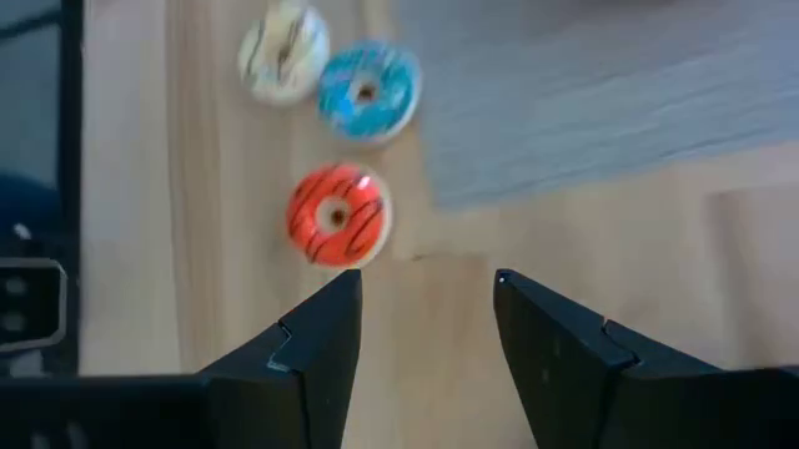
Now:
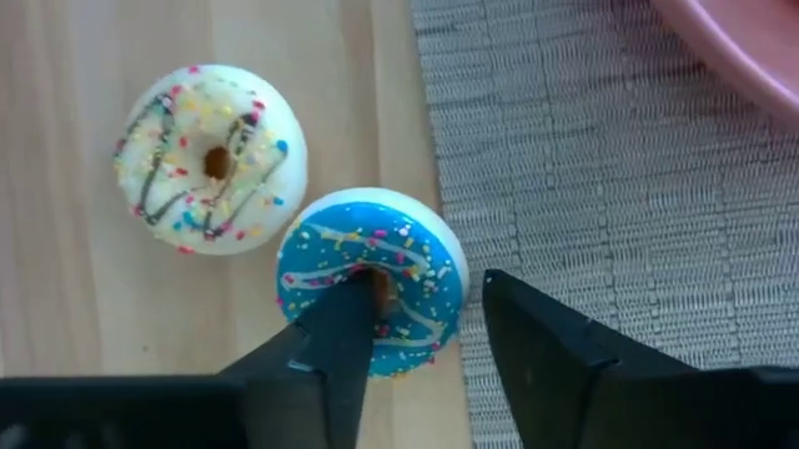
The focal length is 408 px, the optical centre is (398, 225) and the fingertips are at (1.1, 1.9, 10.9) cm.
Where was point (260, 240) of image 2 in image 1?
[303, 91]
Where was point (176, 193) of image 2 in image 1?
[264, 64]
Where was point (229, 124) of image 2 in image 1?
[289, 28]
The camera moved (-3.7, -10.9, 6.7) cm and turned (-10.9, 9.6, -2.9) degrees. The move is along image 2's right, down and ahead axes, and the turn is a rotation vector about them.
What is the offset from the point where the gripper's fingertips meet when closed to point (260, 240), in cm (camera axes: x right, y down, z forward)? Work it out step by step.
Match in image 1: (303, 91)
Lens distortion: small
With the camera's turn undone = (303, 91) rotated by (10.9, -9.6, 2.9) degrees = (225, -21)
Disparity in y = -21 − 240 = -261 px
Pixels from centre = -21 − 225 = -246 px
Depth = (focal length × move down − pixels from centre × move ahead) ÷ disparity = (408 × (-10.9) − (-246) × 6.7) ÷ (-261) = (-4447.2 − (-1648.2)) ÷ (-261) = -2799 ÷ (-261) = 10.7 cm
Right of the camera = (x − centre x) × depth ÷ focal length = (260 − 398) × 10.7 ÷ 408 = -3.6 cm
Down from the camera = (y − centre y) × depth ÷ focal length = (240 − 225) × 10.7 ÷ 408 = 0.4 cm
Offset = (right, down, depth) − fingertips = (-3.6, 0.4, 10.7) − (1.1, 1.9, 10.9) = (-4.7, -1.5, -0.2) cm
Between the fingers? maybe
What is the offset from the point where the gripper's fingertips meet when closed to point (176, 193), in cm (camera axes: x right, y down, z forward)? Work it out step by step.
Match in image 1: (264, 64)
Lens distortion: small
With the camera's turn undone = (264, 64) rotated by (10.9, -9.6, 2.9) degrees = (175, -62)
Disparity in y = -62 − 193 = -255 px
Pixels from centre = -62 − 225 = -287 px
Depth = (focal length × move down − pixels from centre × move ahead) ÷ disparity = (408 × (-10.9) − (-287) × 6.7) ÷ (-255) = (-4447.2 − (-1922.9)) ÷ (-255) = -2524.3 ÷ (-255) = 9.9 cm
Right of the camera = (x − centre x) × depth ÷ focal length = (176 − 398) × 9.9 ÷ 408 = -5.4 cm
Down from the camera = (y − centre y) × depth ÷ focal length = (193 − 225) × 9.9 ÷ 408 = -0.8 cm
Offset = (right, down, depth) − fingertips = (-5.4, -0.8, 9.9) − (1.1, 1.9, 10.9) = (-6.5, -2.7, -1.0) cm
Between the fingers? no
